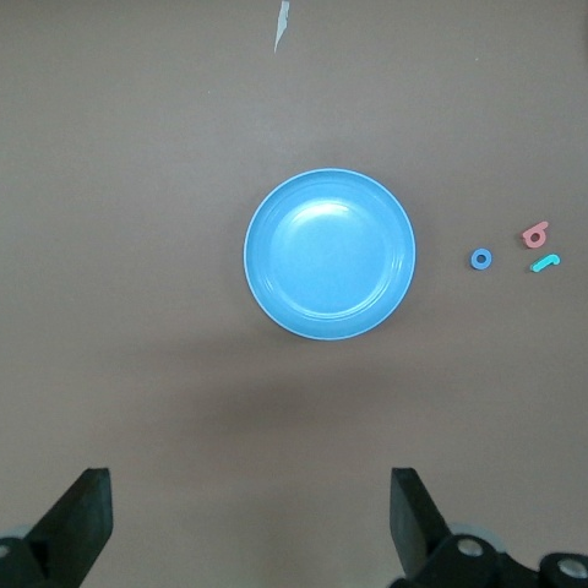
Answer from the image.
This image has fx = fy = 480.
To aim the arm at the blue plate near (328, 256), jog it 0.065 m to the right and 0.077 m up.
The blue plate near (328, 256) lies at roughly 0.566 m from the camera.
